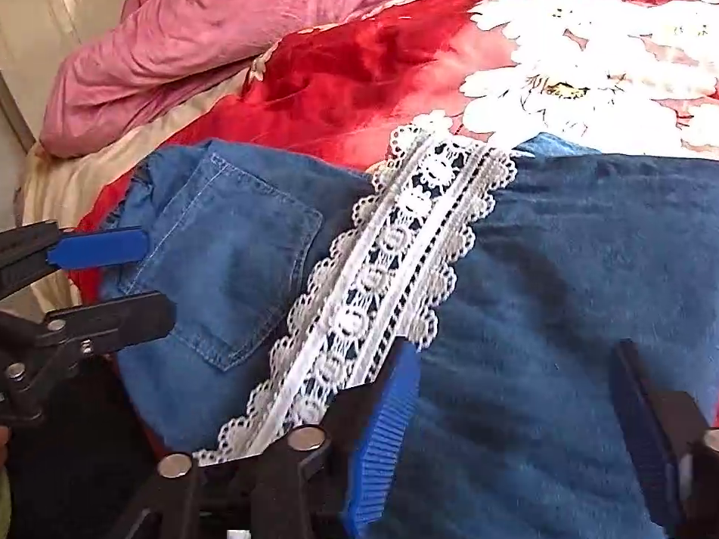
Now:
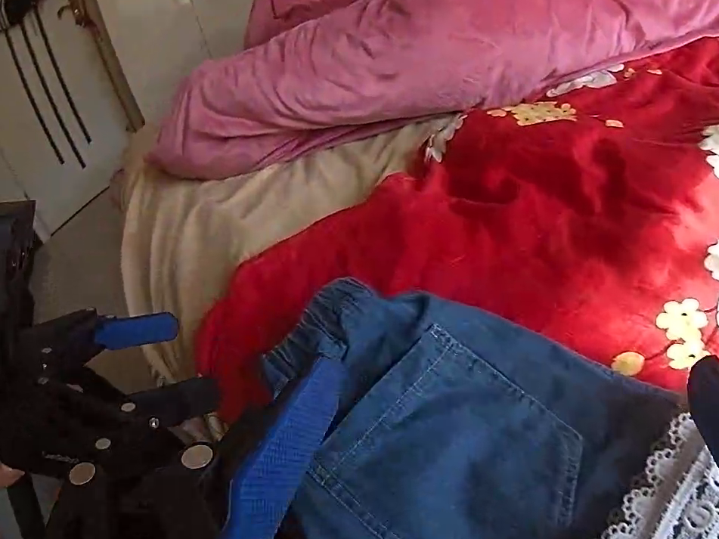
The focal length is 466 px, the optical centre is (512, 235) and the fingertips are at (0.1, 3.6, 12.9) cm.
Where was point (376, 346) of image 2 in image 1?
[174, 183]
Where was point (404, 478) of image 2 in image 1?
[183, 273]
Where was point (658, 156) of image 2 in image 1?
[428, 25]
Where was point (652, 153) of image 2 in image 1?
[425, 24]
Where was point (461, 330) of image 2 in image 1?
[236, 158]
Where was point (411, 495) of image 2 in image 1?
[187, 285]
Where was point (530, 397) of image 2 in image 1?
[283, 193]
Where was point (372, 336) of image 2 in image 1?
[170, 175]
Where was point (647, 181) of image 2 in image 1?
[415, 42]
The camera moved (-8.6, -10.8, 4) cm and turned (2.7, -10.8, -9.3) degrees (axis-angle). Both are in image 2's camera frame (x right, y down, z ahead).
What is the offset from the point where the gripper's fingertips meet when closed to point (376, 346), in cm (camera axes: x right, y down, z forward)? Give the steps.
In image 1: (174, 183)
Lens distortion: too large to triangulate
Estimated depth ≈ 22.9 cm
Right of the camera ≈ -7.1 cm
Down from the camera ≈ 5.7 cm
From the fingertips = (right, down, depth) - fingertips = (-7.1, 5.7, 22.9) - (0.1, 3.6, 12.9) = (-7.2, 2.1, 10.0) cm
Between the fingers? no
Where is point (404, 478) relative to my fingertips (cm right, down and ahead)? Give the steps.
In image 1: (183, 273)
Lens distortion: too large to triangulate
Estimated depth ≈ 19.1 cm
Right of the camera ≈ -5.1 cm
Down from the camera ≈ 11.3 cm
From the fingertips = (right, down, depth) - fingertips = (-5.1, 11.3, 19.1) - (0.1, 3.6, 12.9) = (-5.2, 7.7, 6.2) cm
Between the fingers? no
